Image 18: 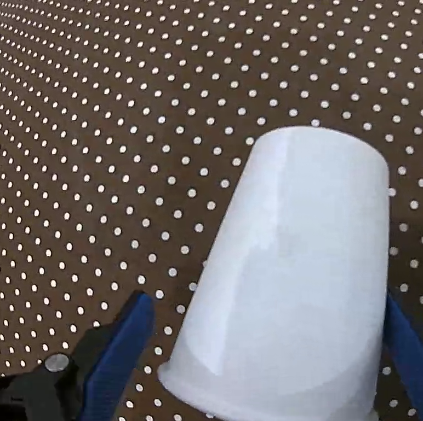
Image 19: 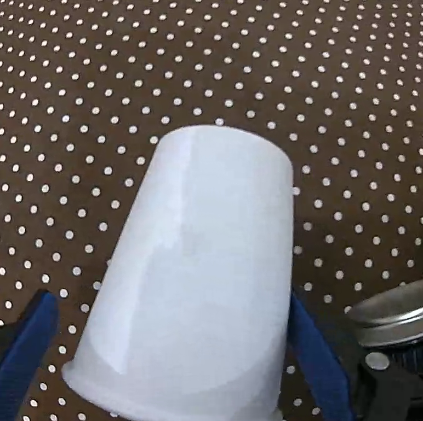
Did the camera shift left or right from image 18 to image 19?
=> right
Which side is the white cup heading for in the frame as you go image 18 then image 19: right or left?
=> left
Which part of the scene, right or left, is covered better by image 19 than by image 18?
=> right
